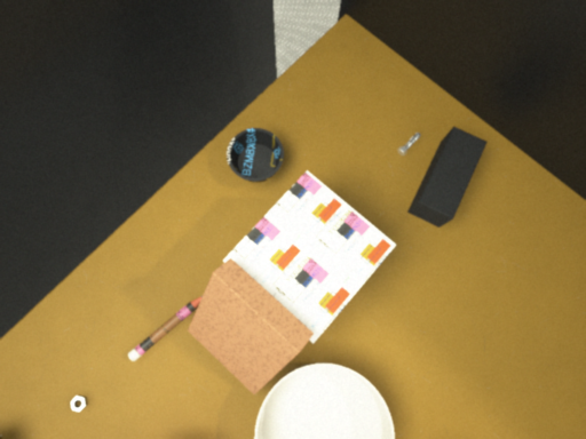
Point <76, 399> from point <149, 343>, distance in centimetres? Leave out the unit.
8.7
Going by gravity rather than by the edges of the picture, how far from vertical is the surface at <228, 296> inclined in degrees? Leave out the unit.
32
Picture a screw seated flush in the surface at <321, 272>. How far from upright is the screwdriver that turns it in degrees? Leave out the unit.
0
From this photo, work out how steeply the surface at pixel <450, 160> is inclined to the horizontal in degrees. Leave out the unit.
0
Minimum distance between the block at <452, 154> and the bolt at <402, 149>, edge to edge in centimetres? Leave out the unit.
2.4
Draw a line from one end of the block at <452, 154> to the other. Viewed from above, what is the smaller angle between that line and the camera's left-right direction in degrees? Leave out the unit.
62
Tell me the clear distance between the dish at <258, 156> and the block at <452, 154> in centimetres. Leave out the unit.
14.7
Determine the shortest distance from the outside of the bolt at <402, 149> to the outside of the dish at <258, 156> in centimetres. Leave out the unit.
13.2
